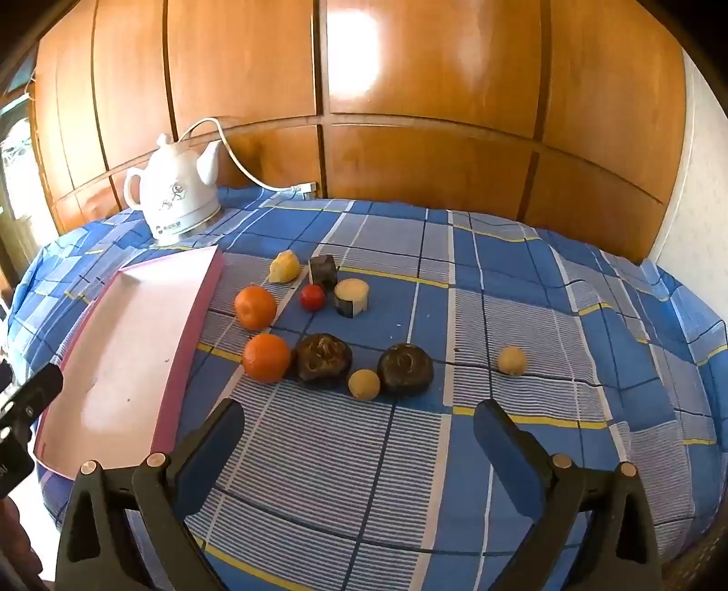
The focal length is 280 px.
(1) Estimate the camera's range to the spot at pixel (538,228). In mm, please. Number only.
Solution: 439
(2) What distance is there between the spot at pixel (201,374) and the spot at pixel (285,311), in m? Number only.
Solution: 0.107
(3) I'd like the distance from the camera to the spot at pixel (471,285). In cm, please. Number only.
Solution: 31.1
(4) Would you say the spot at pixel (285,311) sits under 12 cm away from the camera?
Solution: no
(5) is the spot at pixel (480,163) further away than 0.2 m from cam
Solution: yes
